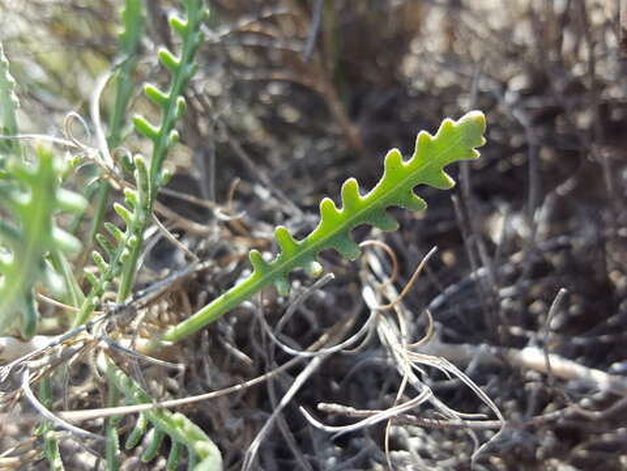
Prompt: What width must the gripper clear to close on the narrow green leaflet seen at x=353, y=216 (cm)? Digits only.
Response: 0.9

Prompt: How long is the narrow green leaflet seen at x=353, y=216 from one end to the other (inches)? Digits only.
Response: 2.0

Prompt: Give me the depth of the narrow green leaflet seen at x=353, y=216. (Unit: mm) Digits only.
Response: 155

